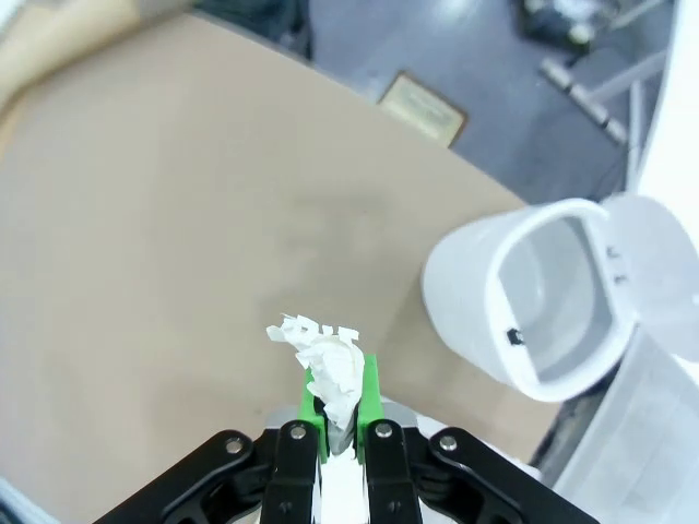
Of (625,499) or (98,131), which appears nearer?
(98,131)

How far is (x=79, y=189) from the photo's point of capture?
0.322 meters

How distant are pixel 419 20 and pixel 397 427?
60.23 inches

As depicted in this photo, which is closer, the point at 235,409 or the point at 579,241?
the point at 579,241

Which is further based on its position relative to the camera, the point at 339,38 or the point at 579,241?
the point at 339,38

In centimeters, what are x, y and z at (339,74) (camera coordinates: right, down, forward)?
(-3.5, -65.4, 121.3)

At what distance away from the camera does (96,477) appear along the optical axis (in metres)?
0.333

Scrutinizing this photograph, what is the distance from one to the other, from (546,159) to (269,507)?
1.551 meters

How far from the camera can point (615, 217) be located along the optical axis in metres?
0.229

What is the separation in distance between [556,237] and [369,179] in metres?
0.174

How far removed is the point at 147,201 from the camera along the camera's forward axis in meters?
0.332

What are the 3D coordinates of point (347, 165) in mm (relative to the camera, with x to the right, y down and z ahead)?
(-2, -97, 354)

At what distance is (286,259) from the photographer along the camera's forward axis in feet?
1.150

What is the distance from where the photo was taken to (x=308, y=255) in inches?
13.88

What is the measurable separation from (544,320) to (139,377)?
1.311 ft

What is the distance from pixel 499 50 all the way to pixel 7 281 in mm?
1627

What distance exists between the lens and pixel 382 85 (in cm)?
123.9

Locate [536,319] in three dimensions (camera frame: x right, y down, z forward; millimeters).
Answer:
(189, 48, 369)

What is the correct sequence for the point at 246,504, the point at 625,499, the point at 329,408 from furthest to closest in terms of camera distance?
the point at 625,499, the point at 329,408, the point at 246,504

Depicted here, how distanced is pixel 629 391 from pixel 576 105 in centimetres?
115.7

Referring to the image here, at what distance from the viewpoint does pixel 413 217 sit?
0.363 meters

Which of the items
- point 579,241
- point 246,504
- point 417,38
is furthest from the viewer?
point 417,38

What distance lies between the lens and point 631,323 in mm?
251
